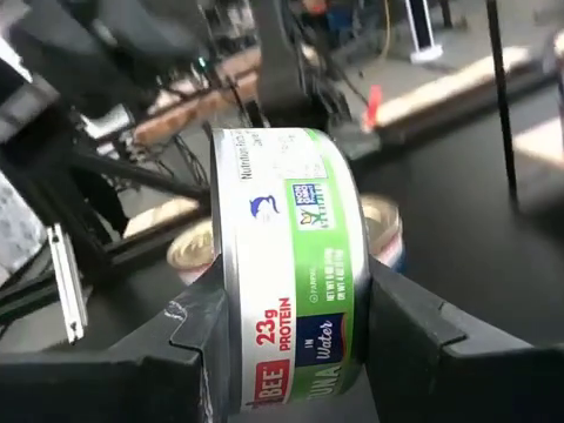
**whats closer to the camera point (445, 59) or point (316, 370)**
point (316, 370)

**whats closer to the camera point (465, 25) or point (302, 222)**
point (302, 222)

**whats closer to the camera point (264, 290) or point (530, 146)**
point (264, 290)

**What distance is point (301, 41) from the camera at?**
48.8 centimeters

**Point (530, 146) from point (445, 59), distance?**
321.9 centimeters

